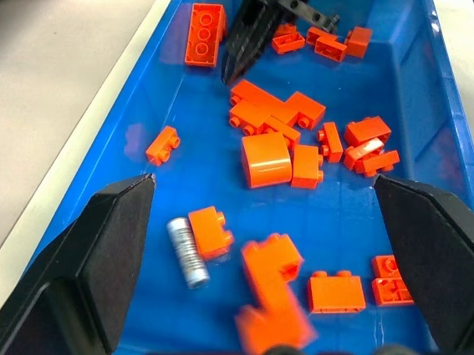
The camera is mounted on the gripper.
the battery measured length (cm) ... 5
